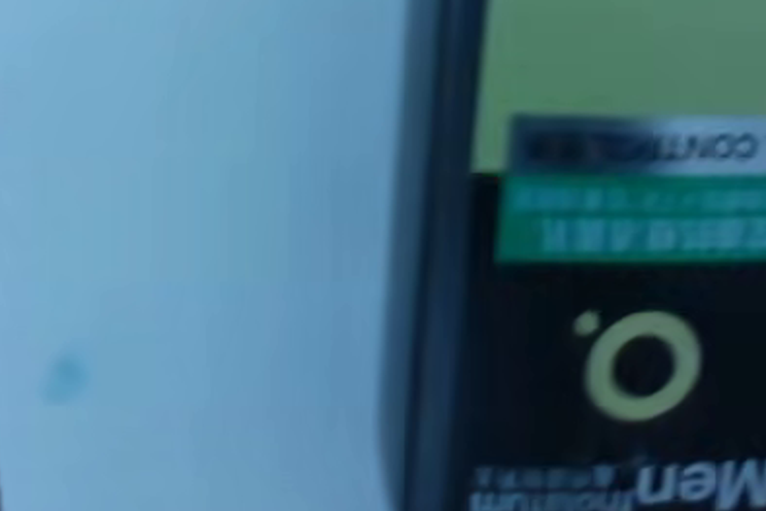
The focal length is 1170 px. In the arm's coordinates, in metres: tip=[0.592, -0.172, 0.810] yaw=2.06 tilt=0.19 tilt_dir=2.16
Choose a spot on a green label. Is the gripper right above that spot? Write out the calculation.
Green label: pixel (557, 218)
Spot straight below the gripper: (333, 127)
Error right in the image ≈ 0.033 m
Error up in the image ≈ -0.010 m
Image right, in the arm's axes = (cos(yaw), sin(yaw)) = (cos(2.06), sin(2.06)) = (-0.470, 0.883)
Image up, in the arm's axes = (-sin(yaw), cos(yaw)) = (-0.883, -0.470)
Move = error right × image right + error up × image up = 0.033 × (-0.470, 0.883) + (-0.010) × (-0.883, -0.470) = (-0.007, 0.034) m
Goal = tip + move = (0.592, -0.172) + (-0.007, 0.034) = (0.585, -0.138) m
Distance to move = √((-0.007)² + 0.034²) = 0.035 m
Lined up (within 0.02 m)? 0.035 ≥ 0.02, so no
